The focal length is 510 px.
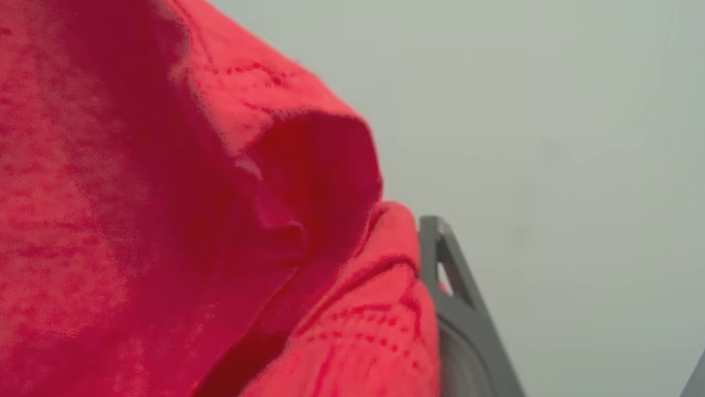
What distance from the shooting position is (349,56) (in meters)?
0.64

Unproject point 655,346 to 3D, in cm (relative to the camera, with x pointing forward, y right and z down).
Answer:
(57.1, 36.9, 18.1)

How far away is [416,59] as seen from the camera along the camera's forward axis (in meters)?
0.61

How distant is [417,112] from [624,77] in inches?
9.28

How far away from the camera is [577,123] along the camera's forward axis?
0.56 meters

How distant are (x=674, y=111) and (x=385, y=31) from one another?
13.39 inches

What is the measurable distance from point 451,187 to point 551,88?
0.537 ft

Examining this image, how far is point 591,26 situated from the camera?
0.53 metres

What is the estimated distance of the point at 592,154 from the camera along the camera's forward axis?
1.833 feet

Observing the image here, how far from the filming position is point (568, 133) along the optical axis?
564 mm

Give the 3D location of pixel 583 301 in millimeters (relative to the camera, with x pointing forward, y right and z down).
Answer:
(592, 286, 127)

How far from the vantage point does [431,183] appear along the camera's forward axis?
0.63 metres

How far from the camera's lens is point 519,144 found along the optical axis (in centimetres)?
58.6

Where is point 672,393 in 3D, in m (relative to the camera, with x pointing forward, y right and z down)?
(0.572, 0.396, 0.241)

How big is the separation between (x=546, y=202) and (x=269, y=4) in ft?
1.40

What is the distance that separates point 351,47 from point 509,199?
27.0cm

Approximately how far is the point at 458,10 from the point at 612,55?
0.18 meters

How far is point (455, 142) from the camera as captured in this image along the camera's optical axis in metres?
0.61
